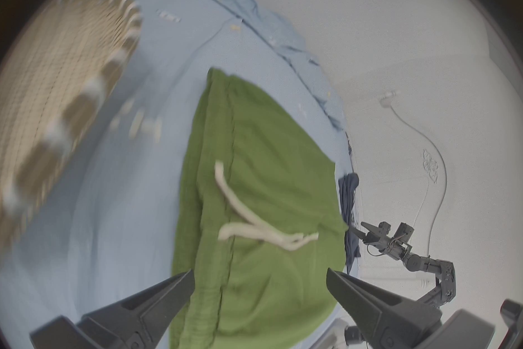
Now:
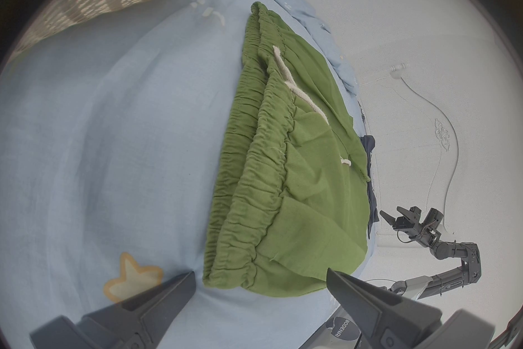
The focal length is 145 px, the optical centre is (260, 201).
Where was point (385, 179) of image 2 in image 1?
[370, 214]
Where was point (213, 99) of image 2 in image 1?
[154, 261]
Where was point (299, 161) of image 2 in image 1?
[229, 307]
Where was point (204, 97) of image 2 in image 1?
[146, 262]
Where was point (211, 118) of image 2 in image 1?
[156, 279]
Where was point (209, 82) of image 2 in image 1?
[147, 244]
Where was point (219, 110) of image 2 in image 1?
[161, 270]
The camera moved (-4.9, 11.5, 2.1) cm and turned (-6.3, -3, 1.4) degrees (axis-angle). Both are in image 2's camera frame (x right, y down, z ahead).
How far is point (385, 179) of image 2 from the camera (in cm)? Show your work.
In image 1: (370, 214)
Lens distortion: too large to triangulate
Estimated depth ≈ 73.8 cm
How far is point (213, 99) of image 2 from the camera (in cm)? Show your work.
In image 1: (154, 261)
Lens distortion: too large to triangulate
Estimated depth ≈ 9.0 cm
